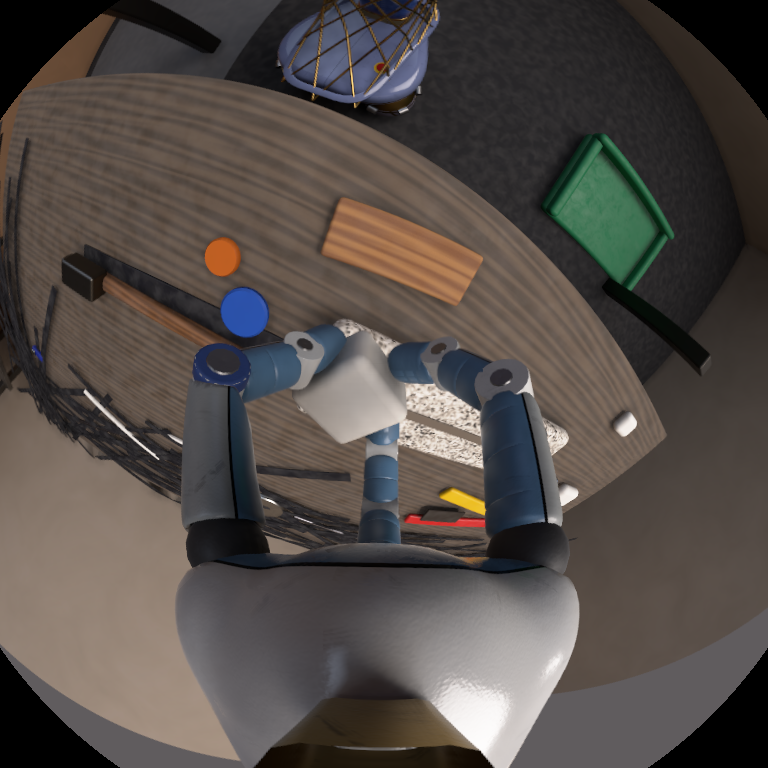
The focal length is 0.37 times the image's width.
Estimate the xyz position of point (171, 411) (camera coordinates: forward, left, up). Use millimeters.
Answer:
(590, 560, -72)

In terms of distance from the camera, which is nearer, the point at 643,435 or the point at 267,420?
the point at 267,420

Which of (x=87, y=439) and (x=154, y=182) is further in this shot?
(x=87, y=439)

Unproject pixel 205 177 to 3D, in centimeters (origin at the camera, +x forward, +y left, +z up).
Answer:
(27.9, 26.7, 30.9)

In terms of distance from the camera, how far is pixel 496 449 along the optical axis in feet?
0.210

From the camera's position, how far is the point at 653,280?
1029mm

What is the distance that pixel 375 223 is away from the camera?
1.090 feet

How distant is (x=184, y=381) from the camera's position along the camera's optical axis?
20.73 inches

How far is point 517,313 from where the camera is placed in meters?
0.430

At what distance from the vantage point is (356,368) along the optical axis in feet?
0.345

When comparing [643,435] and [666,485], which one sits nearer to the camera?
[643,435]

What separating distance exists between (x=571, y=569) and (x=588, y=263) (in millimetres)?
2051

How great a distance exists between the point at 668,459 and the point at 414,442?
6.569 feet

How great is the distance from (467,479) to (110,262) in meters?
1.026

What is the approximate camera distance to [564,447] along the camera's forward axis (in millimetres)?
672

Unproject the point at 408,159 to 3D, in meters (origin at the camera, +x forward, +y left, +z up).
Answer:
(0.288, -0.032, 0.297)

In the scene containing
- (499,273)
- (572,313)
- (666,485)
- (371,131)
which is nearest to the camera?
(371,131)

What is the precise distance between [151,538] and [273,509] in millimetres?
654

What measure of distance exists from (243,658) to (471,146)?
4.186 feet

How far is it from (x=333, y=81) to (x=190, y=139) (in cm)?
57.5

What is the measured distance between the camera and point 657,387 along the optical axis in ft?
4.579

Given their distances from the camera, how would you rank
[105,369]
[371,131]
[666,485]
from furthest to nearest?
[666,485] > [105,369] > [371,131]

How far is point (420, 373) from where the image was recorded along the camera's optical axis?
113mm
